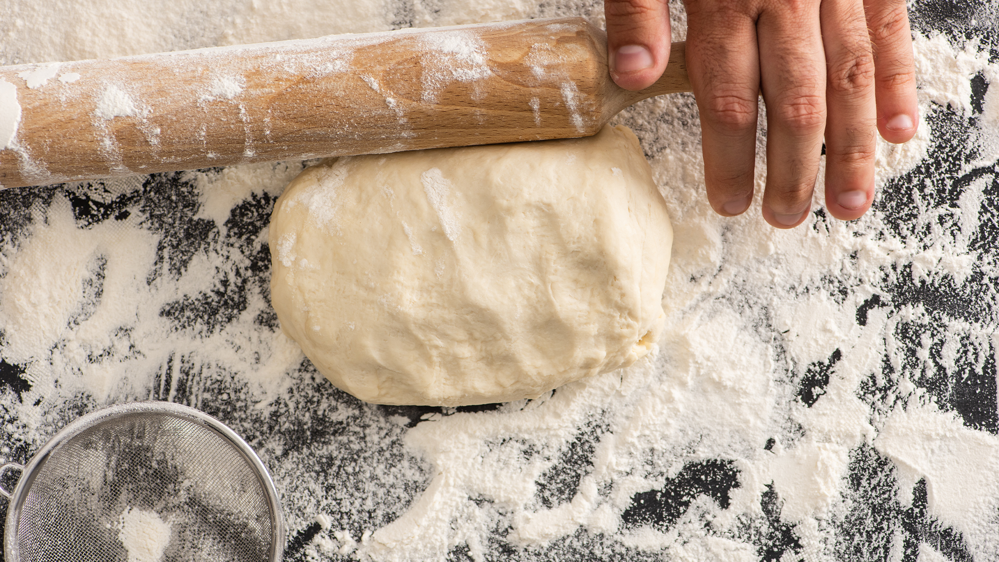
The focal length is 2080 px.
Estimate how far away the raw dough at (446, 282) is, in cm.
75.7
